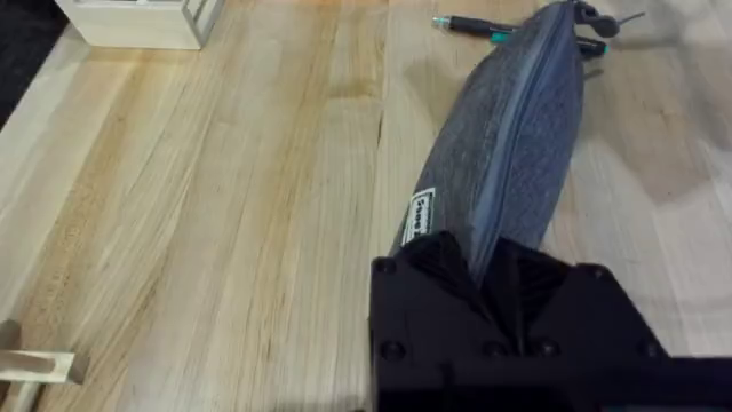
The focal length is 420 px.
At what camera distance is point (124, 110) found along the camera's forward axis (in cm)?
34.7

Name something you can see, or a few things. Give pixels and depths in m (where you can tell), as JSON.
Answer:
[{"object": "table", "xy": [229, 206], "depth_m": 0.295}, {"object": "bag", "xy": [516, 149]}]

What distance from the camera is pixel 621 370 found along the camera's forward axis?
0.301 ft

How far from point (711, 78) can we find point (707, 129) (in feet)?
0.179

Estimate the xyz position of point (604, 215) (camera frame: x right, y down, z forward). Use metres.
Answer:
(0.158, 0.003, 0.273)

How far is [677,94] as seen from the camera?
1.043 feet

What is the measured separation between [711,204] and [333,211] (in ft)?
0.817

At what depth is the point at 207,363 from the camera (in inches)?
9.61

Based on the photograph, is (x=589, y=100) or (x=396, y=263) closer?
(x=396, y=263)

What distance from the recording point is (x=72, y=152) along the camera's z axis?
0.328 meters

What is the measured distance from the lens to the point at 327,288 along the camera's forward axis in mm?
261

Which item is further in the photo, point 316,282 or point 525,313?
point 316,282

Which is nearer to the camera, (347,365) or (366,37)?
(347,365)

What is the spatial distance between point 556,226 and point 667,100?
0.485 ft

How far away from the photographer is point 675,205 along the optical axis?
0.273m

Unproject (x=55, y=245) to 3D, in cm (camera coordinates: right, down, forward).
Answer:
(-21.3, 2.4, 28.9)

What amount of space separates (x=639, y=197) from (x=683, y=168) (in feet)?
0.137

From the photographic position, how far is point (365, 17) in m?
0.384
